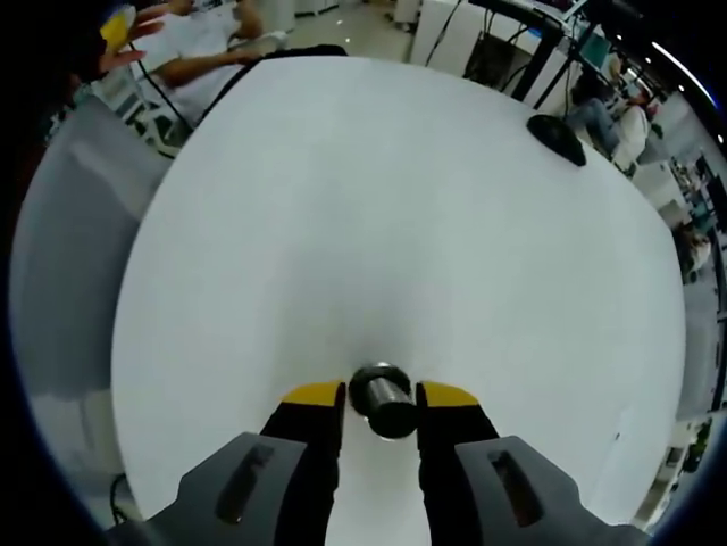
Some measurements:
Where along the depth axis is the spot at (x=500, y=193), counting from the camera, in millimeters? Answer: About 186 millimeters from the camera.
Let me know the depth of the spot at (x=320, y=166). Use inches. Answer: Around 7 inches.
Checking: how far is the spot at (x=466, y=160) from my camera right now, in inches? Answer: Somewhere near 8 inches.
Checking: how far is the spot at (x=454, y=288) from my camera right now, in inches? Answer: About 6 inches from the camera.
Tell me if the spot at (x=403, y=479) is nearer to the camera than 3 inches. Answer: No.
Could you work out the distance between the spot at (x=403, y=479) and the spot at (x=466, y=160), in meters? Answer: That's roughly 0.26 meters.
